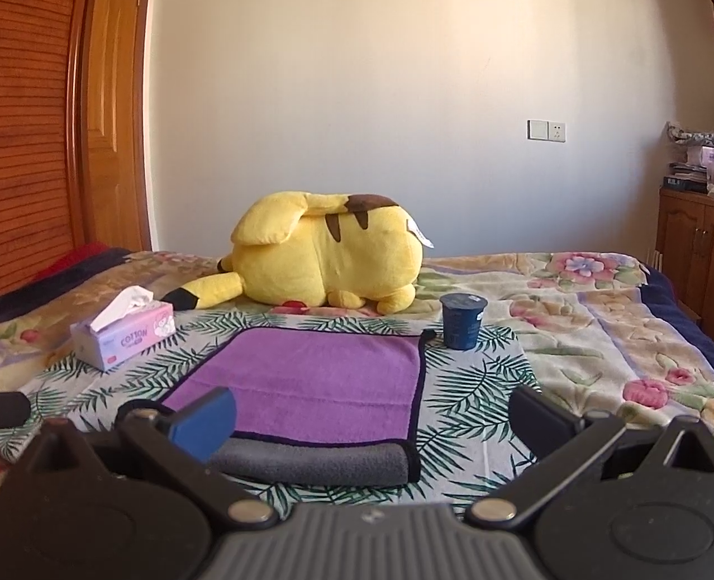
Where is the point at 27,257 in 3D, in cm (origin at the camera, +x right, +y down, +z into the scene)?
(-79.4, -8.0, 75.9)

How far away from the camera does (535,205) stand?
1612 millimetres

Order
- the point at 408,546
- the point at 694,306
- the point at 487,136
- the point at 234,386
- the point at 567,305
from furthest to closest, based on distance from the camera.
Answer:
the point at 487,136 > the point at 694,306 > the point at 567,305 > the point at 234,386 > the point at 408,546

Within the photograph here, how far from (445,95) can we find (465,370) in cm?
140.3

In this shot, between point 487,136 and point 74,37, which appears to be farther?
point 487,136

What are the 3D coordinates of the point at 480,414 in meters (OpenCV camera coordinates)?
(0.130, 0.131, 0.409)

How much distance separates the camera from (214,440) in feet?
0.36

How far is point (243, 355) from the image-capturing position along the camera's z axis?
21.32 inches

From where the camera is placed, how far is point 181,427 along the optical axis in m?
0.09

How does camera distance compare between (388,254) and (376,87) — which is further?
(376,87)

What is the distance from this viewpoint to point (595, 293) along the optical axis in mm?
790

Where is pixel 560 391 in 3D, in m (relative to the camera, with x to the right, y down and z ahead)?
(0.256, 0.129, 0.468)

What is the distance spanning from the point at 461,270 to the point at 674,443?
3.027 feet

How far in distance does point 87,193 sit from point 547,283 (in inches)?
47.04

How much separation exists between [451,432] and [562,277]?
65.7 centimetres

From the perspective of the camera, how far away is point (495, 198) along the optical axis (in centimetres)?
163.8

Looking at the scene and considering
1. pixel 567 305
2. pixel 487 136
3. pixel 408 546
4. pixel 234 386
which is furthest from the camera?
pixel 487 136

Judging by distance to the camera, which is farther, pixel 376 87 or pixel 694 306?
pixel 376 87

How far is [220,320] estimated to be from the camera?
68.4 cm

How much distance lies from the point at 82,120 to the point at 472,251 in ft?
5.03

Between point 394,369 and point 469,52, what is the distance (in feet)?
4.98

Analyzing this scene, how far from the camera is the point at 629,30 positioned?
126.7 cm

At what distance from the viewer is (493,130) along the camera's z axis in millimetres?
1558
